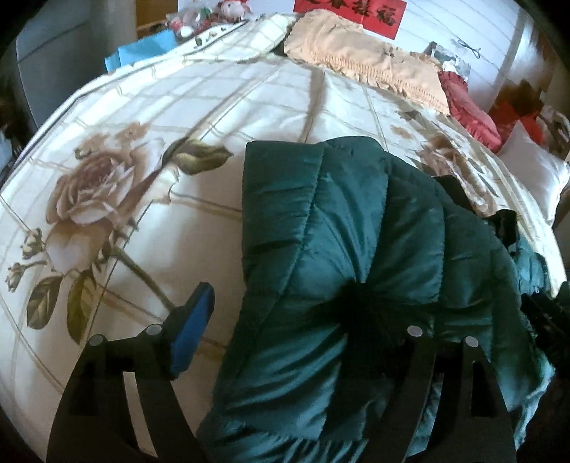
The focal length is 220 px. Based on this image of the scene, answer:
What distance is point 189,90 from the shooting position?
28.3 cm

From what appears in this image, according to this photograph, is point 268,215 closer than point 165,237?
Yes

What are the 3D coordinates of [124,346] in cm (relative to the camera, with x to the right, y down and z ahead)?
(-5.9, 4.3, 5.9)

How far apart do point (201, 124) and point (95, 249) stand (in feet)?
0.582

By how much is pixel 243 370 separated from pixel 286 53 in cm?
82.0

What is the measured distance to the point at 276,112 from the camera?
0.256 m

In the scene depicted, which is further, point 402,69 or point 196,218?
point 402,69

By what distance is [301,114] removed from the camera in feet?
0.853

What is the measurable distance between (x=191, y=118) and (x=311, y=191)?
219 millimetres

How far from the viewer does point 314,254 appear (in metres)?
0.095

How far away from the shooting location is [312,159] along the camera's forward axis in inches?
4.58

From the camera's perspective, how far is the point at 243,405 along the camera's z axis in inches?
2.78

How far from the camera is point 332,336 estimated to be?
0.298 ft

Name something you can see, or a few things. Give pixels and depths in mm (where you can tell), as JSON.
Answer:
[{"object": "floral bedspread", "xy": [143, 178], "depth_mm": 174}, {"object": "blue bag", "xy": [150, 50]}, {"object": "dark green puffer jacket", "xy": [356, 221], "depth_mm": 106}]

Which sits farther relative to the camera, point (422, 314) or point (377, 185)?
point (377, 185)

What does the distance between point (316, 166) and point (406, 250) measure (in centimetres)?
6.6

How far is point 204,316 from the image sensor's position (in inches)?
3.73

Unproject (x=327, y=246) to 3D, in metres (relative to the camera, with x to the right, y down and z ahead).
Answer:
(0.021, 0.006, 0.098)
